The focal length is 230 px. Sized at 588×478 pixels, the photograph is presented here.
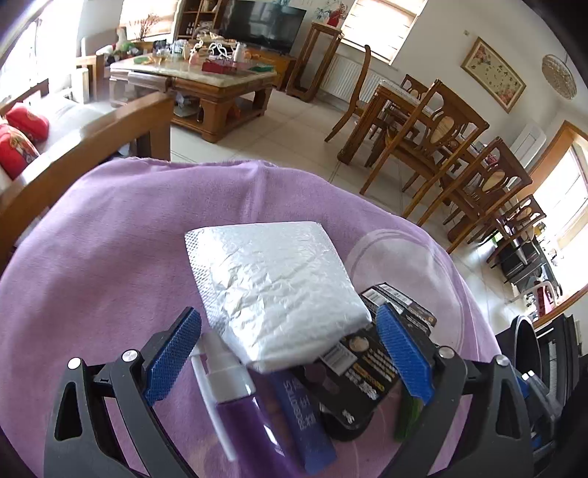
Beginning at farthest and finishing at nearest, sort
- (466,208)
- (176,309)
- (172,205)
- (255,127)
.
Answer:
(255,127) → (466,208) → (172,205) → (176,309)

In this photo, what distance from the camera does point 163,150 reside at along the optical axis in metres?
0.758

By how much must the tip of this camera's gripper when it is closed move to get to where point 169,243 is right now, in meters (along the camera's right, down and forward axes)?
(-0.080, -0.036, 0.009)

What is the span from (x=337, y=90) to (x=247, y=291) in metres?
3.439

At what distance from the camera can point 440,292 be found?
7.53 inches

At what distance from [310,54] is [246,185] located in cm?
323.6

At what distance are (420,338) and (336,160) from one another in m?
1.954

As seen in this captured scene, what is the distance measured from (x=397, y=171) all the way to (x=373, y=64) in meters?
1.728

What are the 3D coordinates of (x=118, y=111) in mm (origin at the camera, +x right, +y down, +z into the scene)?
(-544, -430, 478)

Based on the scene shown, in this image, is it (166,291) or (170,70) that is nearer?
(166,291)

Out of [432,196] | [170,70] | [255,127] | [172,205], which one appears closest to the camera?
[172,205]

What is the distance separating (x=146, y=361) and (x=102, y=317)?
7.1 cm

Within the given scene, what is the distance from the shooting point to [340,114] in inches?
103.96

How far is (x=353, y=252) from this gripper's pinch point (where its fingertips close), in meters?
0.083

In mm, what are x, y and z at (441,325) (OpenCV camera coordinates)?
(147, 77, 173)

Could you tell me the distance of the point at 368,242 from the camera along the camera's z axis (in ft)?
0.641

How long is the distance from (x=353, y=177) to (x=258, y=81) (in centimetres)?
110.4

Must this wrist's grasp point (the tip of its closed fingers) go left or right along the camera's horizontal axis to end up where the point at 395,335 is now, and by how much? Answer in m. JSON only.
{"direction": "right", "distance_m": 0.047}

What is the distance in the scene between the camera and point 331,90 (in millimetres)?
2653

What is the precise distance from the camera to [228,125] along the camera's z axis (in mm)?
1499

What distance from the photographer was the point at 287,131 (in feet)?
6.136

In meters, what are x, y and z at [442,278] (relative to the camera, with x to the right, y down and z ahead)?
(0.166, 0.034, 0.204)

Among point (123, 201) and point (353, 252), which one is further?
point (353, 252)

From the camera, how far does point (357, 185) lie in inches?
67.34

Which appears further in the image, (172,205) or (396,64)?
(396,64)

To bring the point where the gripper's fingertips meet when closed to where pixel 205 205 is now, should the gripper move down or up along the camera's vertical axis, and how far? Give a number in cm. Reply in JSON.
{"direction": "up", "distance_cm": 6.6}

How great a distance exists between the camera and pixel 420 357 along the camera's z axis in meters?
0.066
